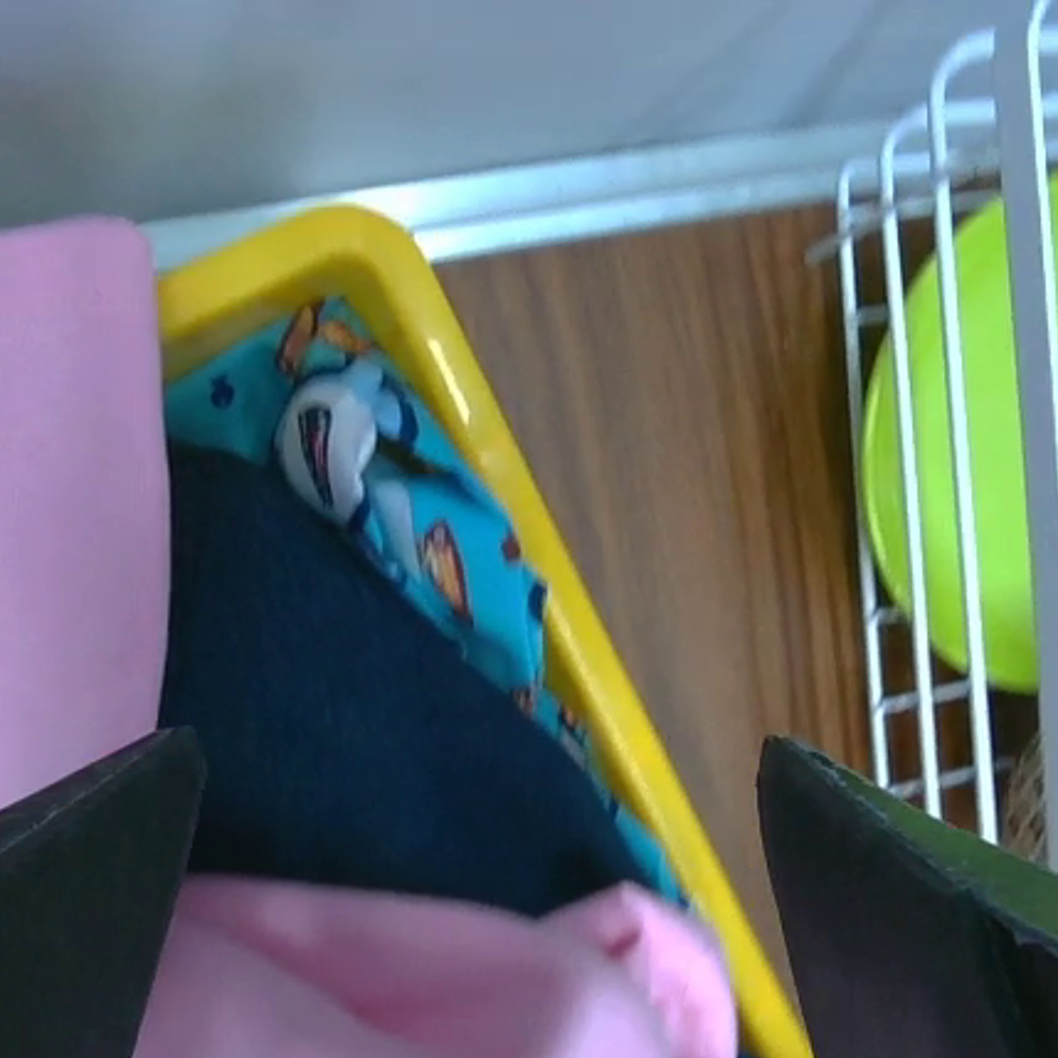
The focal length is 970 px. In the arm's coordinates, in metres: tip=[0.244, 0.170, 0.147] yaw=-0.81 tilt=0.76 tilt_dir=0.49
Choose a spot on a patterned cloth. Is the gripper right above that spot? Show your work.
Patterned cloth: pixel (307, 400)
Spot straight below the gripper: (422, 689)
Offset right in the image: about -0.022 m
Offset up in the image: about 0.060 m
Image right, in the arm's axes = (cos(yaw), sin(yaw)) = (cos(-0.81), sin(-0.81)) = (0.689, -0.724)
Image up, in the arm's axes = (-sin(yaw), cos(yaw)) = (0.724, 0.689)
Move = offset right * image right + offset up * image up = -0.022 * (0.689, -0.724) + 0.060 * (0.724, 0.689) = (0.028, 0.057) m
Goal = tip + move = (0.244, 0.170) + (0.028, 0.057) = (0.272, 0.227) m
Length of the move = sqrt(0.028^2 + 0.057^2) = 0.064 m
Lined up (within 0.02 m)? 0.064 >= 0.02, so no
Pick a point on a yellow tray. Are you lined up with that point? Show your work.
Yellow tray: pixel (351, 252)
Spot straight below the gripper: (422, 689)
Offset right in the image: about -0.012 m
Offset up in the image: about 0.092 m
Image right, in the arm's axes = (cos(yaw), sin(yaw)) = (cos(-0.81), sin(-0.81)) = (0.689, -0.724)
Image up, in the arm's axes = (-sin(yaw), cos(yaw)) = (0.724, 0.689)
Move = offset right * image right + offset up * image up = -0.012 * (0.689, -0.724) + 0.092 * (0.724, 0.689) = (0.058, 0.072) m
Goal = tip + move = (0.244, 0.170) + (0.058, 0.072) = (0.302, 0.242) m
Length of the move = sqrt(0.058^2 + 0.072^2) = 0.092 m
Lined up (within 0.02 m)? 0.092 >= 0.02, so no
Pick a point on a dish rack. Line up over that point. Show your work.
Dish rack: pixel (1037, 92)
Spot straight below the gripper: (422, 689)
Offset right in the image: about 0.118 m
Offset up in the image: about 0.120 m
Image right, in the arm's axes = (cos(yaw), sin(yaw)) = (cos(-0.81), sin(-0.81)) = (0.689, -0.724)
Image up, in the arm's axes = (-sin(yaw), cos(yaw)) = (0.724, 0.689)
Move = offset right * image right + offset up * image up = 0.118 * (0.689, -0.724) + 0.120 * (0.724, 0.689) = (0.168, -0.003) m
Goal = tip + move = (0.244, 0.170) + (0.168, -0.003) = (0.412, 0.167) m
Length of the move = sqrt(0.168^2 + (-0.003)^2) = 0.168 m
Lined up before moving (within 0.02 m)? 0.168 >= 0.02, so no
